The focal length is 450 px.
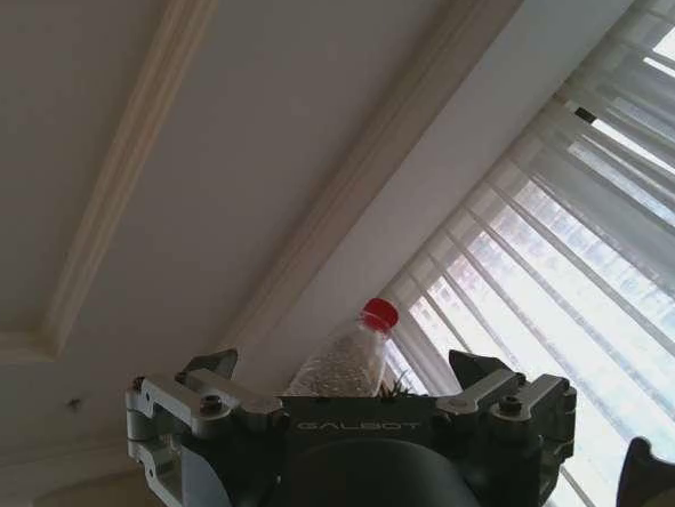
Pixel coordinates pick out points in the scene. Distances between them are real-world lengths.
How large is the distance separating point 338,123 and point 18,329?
1.821 metres

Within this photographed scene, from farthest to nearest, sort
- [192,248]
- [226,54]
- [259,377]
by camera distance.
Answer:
[259,377] → [192,248] → [226,54]

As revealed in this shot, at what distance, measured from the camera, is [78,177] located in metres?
1.700

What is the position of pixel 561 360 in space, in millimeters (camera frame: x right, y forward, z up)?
(1103, 2228, -527)

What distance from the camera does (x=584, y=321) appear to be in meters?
2.182

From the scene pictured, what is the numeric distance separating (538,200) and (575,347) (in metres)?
0.774

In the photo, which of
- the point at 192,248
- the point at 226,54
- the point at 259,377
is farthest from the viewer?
the point at 259,377

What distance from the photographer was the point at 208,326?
99.57 inches

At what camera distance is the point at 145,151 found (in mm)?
1584

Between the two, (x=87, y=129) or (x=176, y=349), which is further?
(x=176, y=349)

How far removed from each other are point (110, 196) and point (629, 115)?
237.6 cm

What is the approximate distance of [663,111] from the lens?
6.836 ft

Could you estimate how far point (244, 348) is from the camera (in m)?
2.547

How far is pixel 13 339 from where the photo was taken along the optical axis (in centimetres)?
208.9

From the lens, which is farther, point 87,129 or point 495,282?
point 495,282

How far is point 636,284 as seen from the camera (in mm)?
2056

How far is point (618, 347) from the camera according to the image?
2073 mm

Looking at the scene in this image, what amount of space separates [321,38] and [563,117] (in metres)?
1.449

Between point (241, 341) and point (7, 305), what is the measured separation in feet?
3.821

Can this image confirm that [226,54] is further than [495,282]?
No

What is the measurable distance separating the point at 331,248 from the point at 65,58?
4.303 feet

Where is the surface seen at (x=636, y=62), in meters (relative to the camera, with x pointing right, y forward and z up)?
(1.434, 2.180, 0.919)

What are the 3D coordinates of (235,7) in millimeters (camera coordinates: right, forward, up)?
(-321, 1394, 777)
